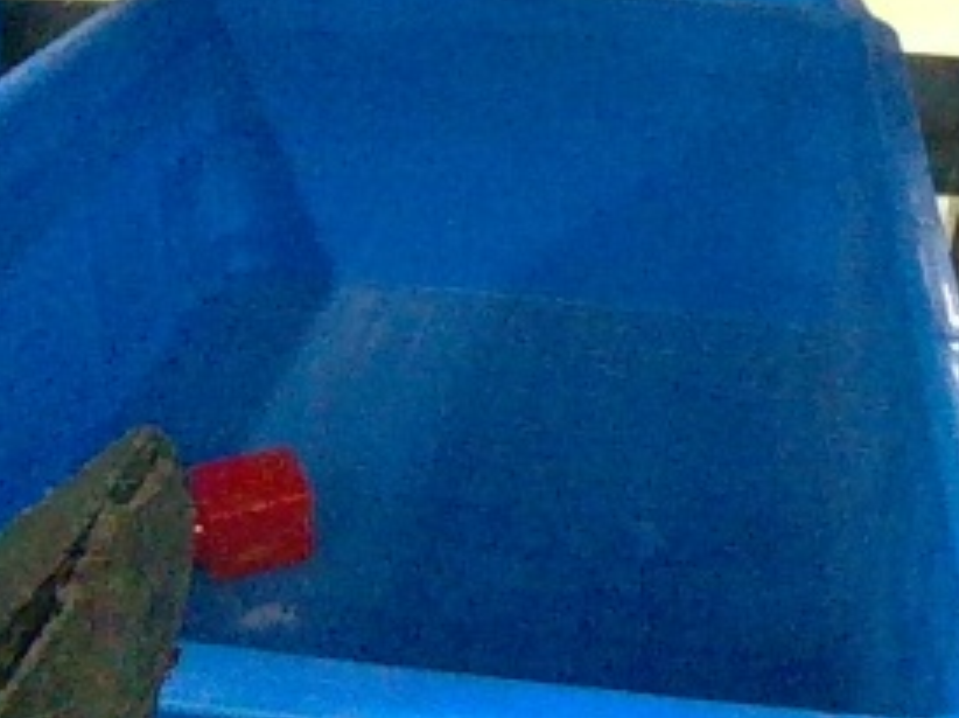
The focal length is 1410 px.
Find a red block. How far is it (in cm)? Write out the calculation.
Pixel: (250, 506)
Opposite edges: (239, 455), (262, 568)
Apparent size = sqrt((262 - 239)**2 + (568 - 455)**2) = 115 px
Real size ~ 4.1 cm
Distance from the camera = focal length * real size / apparent size = 1410 * 4.1 / 115 = 50.3 cm
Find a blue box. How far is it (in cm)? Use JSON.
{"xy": [656, 646], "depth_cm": 49.6}
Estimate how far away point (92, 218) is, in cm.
55.2
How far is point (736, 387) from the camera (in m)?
0.64
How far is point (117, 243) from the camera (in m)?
0.58
